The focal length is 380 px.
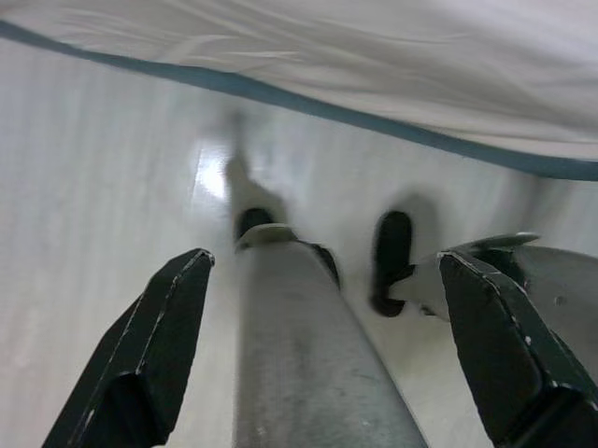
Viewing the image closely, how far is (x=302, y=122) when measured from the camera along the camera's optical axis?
2.035ft

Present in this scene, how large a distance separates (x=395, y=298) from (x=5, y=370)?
27.61 inches

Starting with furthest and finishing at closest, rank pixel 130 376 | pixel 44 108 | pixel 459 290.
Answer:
1. pixel 44 108
2. pixel 459 290
3. pixel 130 376

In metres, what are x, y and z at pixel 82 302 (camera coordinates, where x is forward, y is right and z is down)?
(0.661, -0.390, 0.132)

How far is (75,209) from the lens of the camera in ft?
2.072

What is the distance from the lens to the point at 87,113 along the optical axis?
60.2 centimetres

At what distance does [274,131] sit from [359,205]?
0.188 metres

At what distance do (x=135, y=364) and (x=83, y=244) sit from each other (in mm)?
672

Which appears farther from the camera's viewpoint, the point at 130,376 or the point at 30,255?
the point at 30,255

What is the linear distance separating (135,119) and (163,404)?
62.1 centimetres

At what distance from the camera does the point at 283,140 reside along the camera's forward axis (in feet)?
2.049

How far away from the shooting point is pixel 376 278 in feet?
2.223

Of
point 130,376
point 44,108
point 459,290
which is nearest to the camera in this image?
point 130,376

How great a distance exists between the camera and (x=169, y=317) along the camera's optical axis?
0.258 ft

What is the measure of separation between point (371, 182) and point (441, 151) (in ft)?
0.414

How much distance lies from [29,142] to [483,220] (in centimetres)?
76.4

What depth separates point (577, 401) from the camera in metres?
0.066

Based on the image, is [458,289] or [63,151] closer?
[458,289]

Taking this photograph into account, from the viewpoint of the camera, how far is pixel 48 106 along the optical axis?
0.599m

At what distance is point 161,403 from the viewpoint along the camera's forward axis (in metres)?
0.074

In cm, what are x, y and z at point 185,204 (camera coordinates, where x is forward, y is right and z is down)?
(63.7, -20.2, -3.6)

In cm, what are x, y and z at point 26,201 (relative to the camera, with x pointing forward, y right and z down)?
(62.7, -46.3, -4.2)

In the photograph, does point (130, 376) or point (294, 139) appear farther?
point (294, 139)
